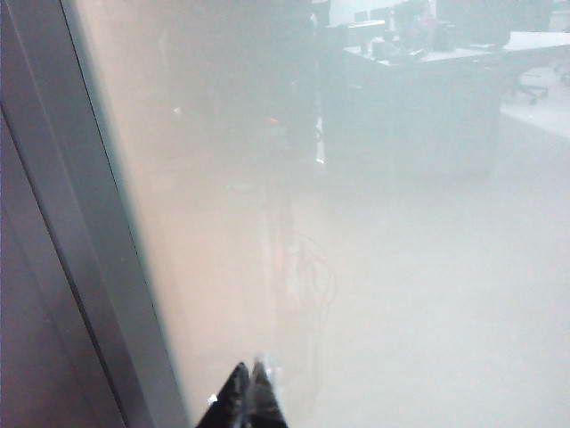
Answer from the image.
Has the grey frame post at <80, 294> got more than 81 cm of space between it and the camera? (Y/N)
N.
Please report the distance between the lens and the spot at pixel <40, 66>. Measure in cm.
27.8 cm.
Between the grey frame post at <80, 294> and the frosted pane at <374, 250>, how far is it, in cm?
24.9 cm.
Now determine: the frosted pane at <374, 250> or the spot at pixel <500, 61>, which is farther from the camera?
The frosted pane at <374, 250>.
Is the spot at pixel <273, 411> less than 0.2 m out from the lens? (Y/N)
Y.
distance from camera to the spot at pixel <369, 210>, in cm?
32.0 cm.
